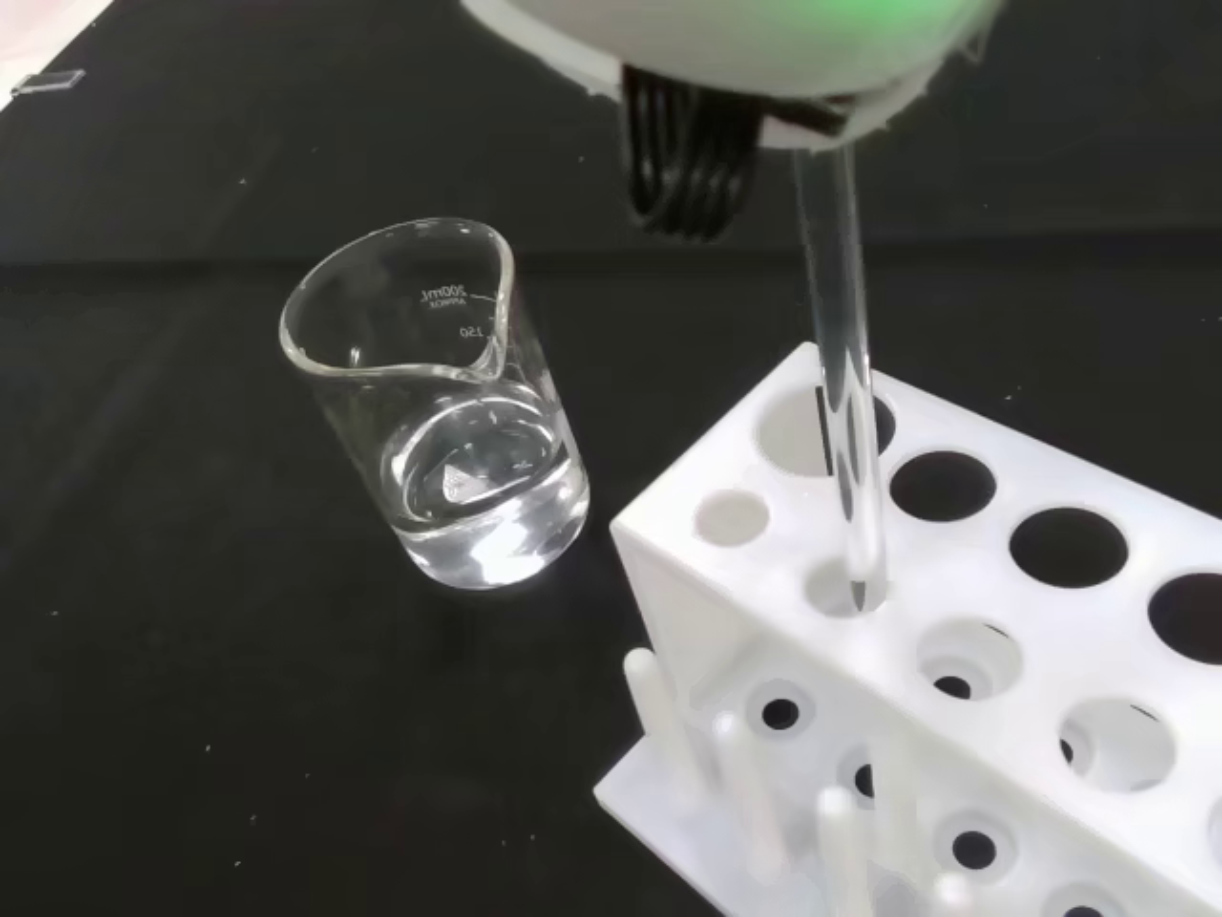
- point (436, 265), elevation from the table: 8.3 cm
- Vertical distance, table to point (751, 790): 4.9 cm
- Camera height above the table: 28.2 cm
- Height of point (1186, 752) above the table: 9.0 cm
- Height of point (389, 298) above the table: 7.8 cm
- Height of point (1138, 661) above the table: 9.0 cm
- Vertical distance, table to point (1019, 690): 9.0 cm
